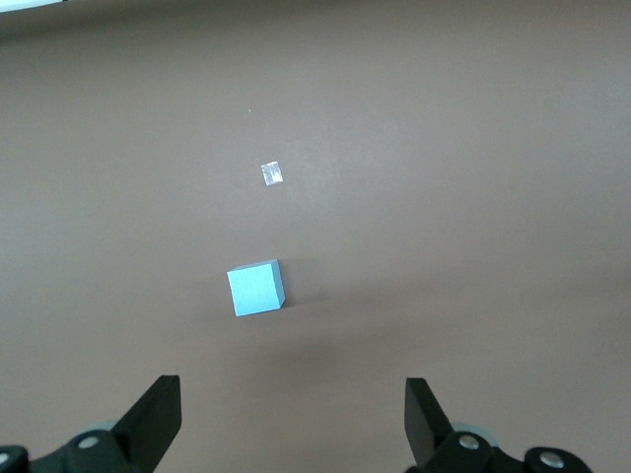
<question>L/R offset to the blue block from the tips?
a: right: 70 mm b: left: 70 mm</question>
<answer>b: left: 70 mm</answer>
<question>Could you estimate how far the blue block is from the camera?
a: 106 mm b: 503 mm c: 231 mm</question>
<answer>b: 503 mm</answer>
